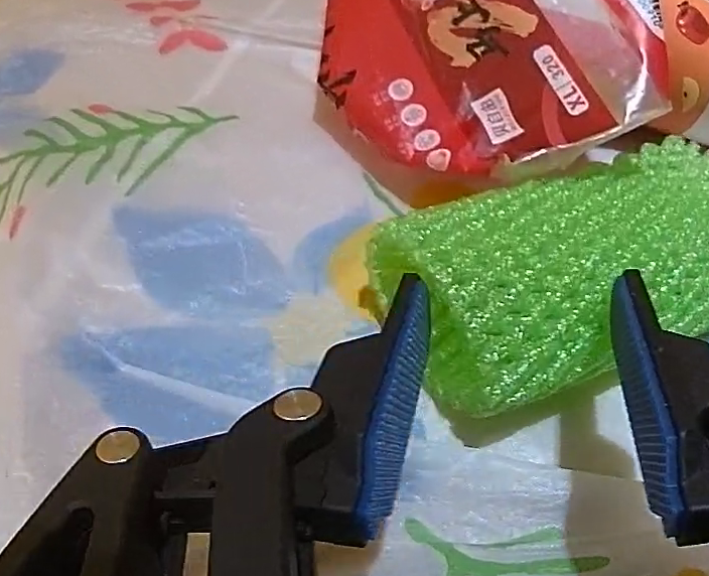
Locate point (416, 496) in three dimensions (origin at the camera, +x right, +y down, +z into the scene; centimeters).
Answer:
(1.0, 4.2, 11.9)

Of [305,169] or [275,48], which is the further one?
[275,48]

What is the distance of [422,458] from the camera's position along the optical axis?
12.5 cm

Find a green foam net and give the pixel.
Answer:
(577, 264)

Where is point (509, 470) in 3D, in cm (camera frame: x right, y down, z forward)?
(3.0, 3.9, 12.3)

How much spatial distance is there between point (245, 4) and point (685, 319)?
0.23 meters

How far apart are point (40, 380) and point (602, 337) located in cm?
12.9

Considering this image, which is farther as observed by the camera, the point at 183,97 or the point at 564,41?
the point at 183,97

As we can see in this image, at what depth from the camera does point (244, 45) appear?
0.24 meters

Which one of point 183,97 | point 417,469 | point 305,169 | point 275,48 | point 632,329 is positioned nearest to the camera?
point 632,329

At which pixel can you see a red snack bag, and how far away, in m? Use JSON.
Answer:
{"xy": [470, 15], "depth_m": 0.169}

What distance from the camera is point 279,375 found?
141 millimetres

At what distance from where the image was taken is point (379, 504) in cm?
8.0

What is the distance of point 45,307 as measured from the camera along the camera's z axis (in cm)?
14.3

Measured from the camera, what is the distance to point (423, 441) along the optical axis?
128mm

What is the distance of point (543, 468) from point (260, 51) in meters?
0.19

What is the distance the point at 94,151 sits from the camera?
7.03 inches

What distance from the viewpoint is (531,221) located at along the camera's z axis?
0.465ft

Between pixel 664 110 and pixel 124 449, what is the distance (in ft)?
0.51
